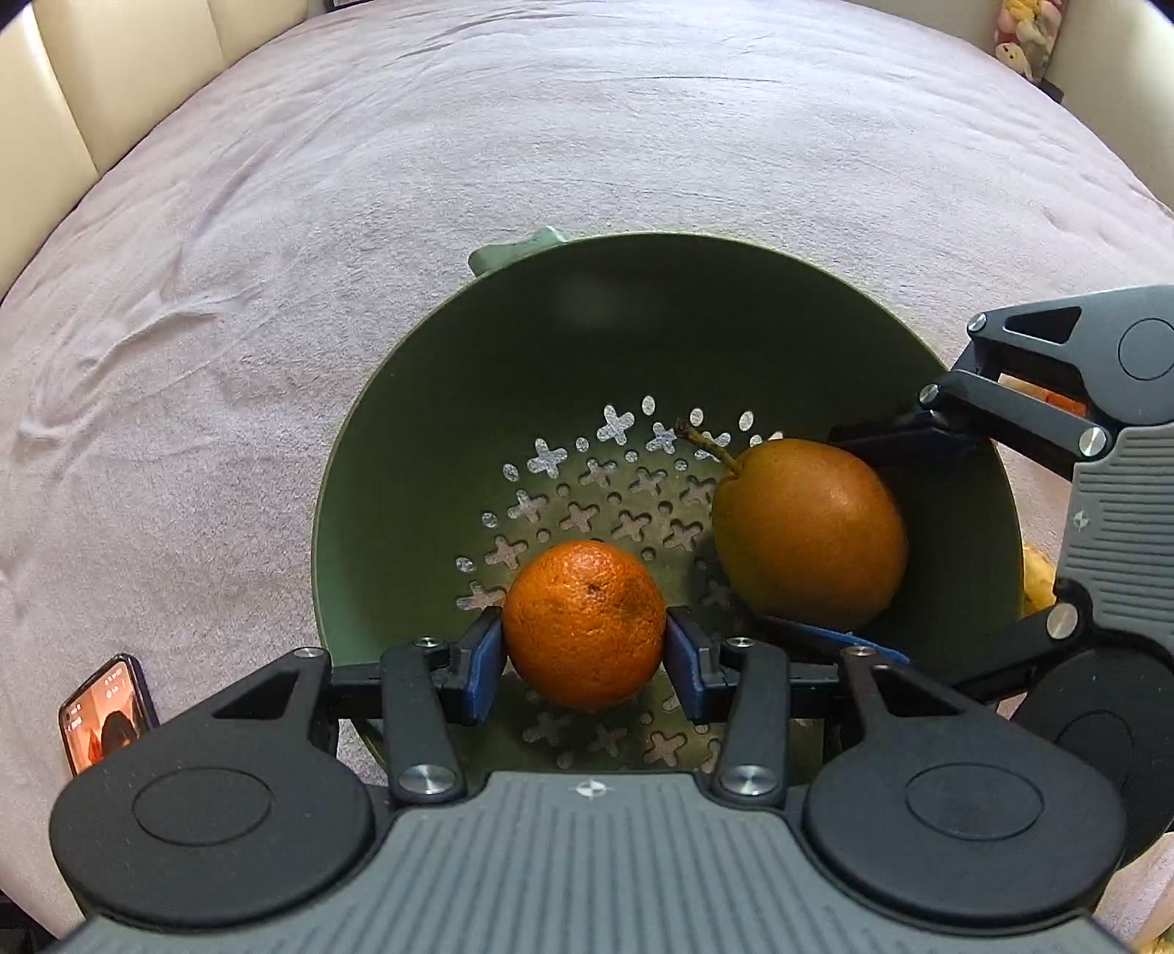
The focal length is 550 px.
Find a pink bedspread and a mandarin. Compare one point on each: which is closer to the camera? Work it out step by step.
Pink bedspread: at (367, 221), depth ≈ 32.5 cm
Mandarin: at (585, 624), depth ≈ 12.7 cm
Comparison: 12.7 < 32.5
Closer to the camera: mandarin
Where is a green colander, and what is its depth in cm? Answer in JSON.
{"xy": [514, 353], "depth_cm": 18.6}
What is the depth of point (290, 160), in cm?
40.3
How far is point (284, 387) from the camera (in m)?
0.254
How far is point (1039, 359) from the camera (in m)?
0.103
